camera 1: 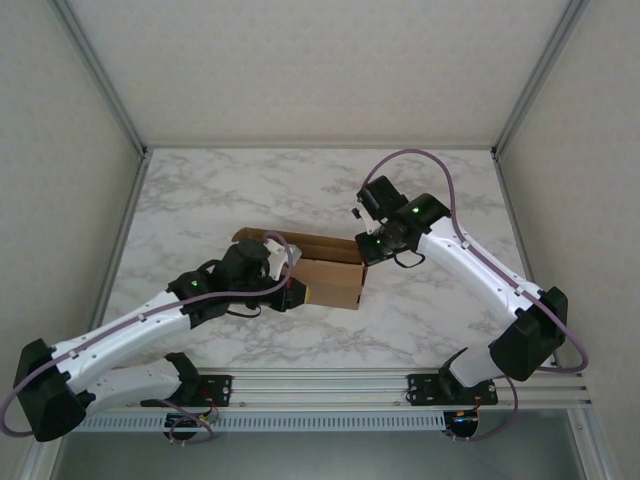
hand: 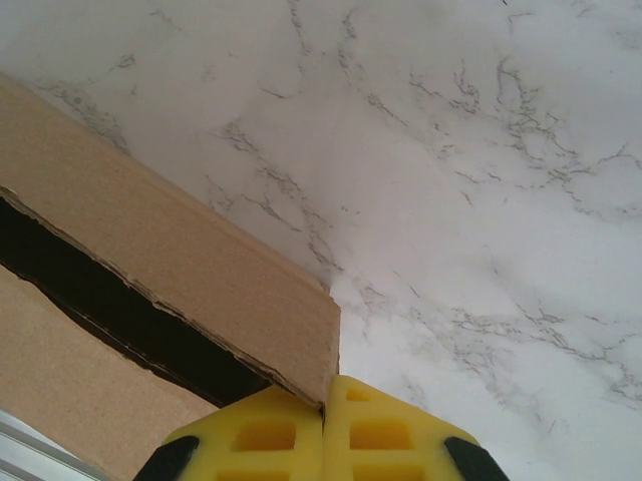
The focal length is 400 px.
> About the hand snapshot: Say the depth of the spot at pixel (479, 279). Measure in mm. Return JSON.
{"estimate_mm": 261}
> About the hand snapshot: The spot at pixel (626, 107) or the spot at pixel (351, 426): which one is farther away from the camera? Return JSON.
{"estimate": "spot at pixel (626, 107)"}
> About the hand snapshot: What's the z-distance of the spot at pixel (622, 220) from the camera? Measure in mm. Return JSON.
{"estimate_mm": 249}
